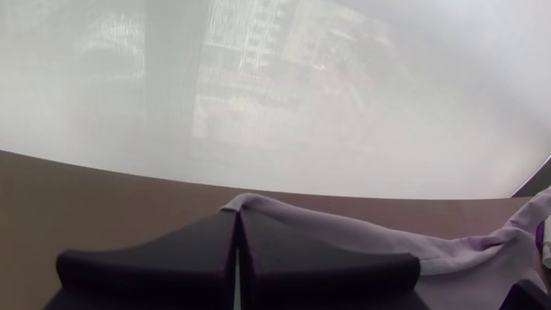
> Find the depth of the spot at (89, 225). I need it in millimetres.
165 millimetres.
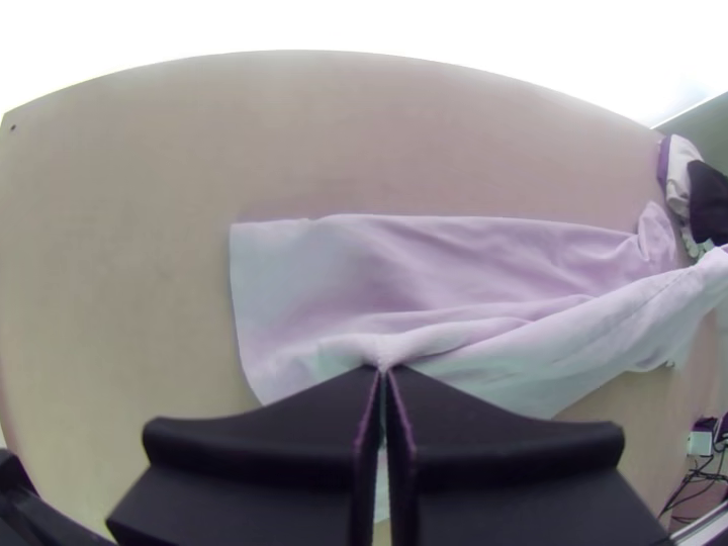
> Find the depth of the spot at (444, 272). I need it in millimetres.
252 millimetres.
